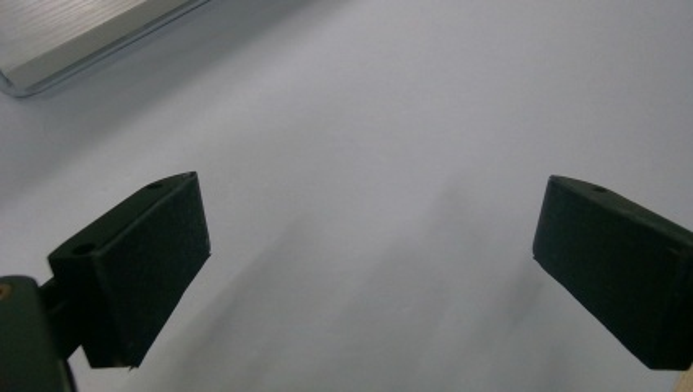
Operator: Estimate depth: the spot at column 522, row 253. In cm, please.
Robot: Depth: 12.7 centimeters.
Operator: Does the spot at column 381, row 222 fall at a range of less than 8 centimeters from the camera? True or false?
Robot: False
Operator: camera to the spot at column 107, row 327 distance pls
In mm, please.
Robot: 62 millimeters.
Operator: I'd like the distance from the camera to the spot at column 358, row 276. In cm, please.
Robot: 12.2 centimeters from the camera.
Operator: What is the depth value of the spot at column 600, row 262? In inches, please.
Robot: That's 2.8 inches.
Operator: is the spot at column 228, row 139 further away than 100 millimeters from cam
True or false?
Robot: True
